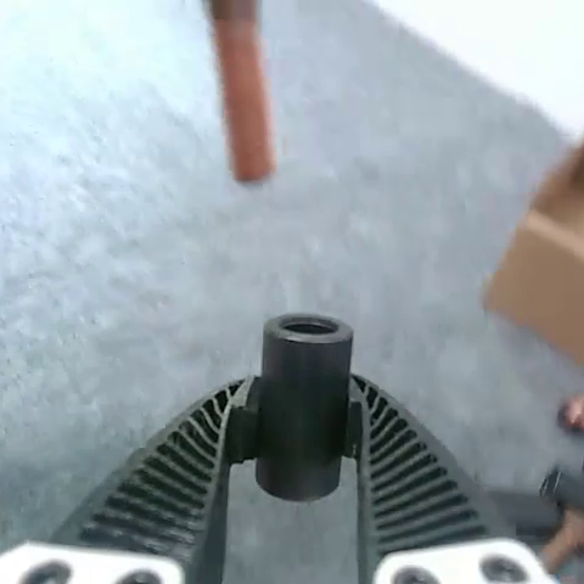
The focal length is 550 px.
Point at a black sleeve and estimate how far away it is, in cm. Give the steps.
Location: (302, 420)
Edges: (257, 405), (348, 409)
Apparent span = sqrt((348 - 257)^2 + (409 - 405)^2) = 91 px
Actual span ≈ 2.0 cm
Depth = focal length * actual span / apparent span = 550 * 2.0 / 91 = 12.1 cm
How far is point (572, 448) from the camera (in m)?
0.287
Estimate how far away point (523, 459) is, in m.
0.278
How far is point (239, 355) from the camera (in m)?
0.289
